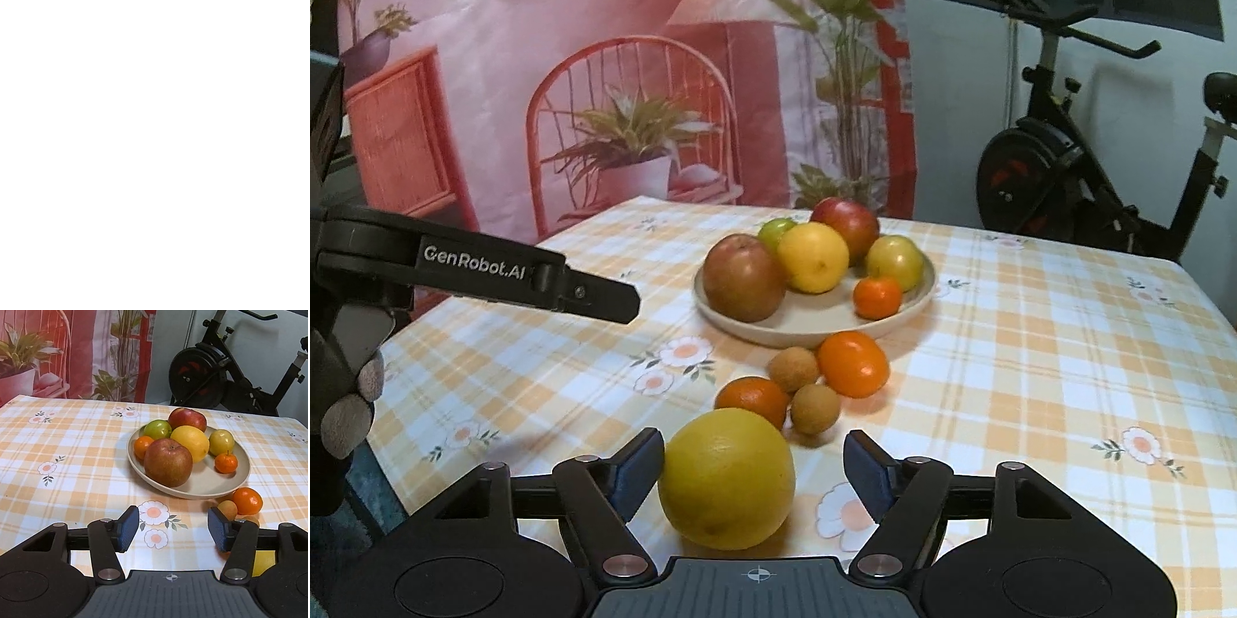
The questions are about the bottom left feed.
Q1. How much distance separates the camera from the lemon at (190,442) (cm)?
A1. Around 30.7 cm.

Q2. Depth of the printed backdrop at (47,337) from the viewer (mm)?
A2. The printed backdrop at (47,337) sits about 533 mm away.

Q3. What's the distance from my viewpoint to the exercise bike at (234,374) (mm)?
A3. 1172 mm from the camera.

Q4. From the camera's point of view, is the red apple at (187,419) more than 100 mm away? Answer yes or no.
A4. yes

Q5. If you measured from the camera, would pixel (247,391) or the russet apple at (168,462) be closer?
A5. Pretty sure it's the russet apple at (168,462).

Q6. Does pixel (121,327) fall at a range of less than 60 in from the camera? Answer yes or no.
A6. yes

